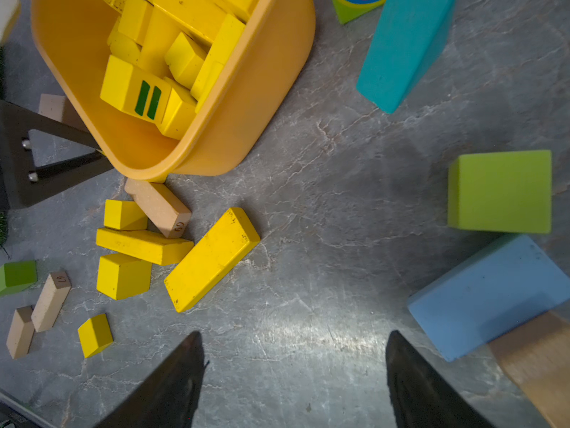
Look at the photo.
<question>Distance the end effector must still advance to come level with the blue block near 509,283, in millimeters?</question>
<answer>Around 19 mm forward.</answer>
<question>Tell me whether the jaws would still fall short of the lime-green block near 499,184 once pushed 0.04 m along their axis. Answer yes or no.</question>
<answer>no</answer>
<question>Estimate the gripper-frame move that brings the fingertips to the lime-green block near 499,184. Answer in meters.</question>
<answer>It's 0.082 m right, 0.053 m up and 0.029 m forward in the gripper's frame.</answer>
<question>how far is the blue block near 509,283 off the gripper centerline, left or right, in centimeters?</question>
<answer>Probably 9.5 cm right.</answer>
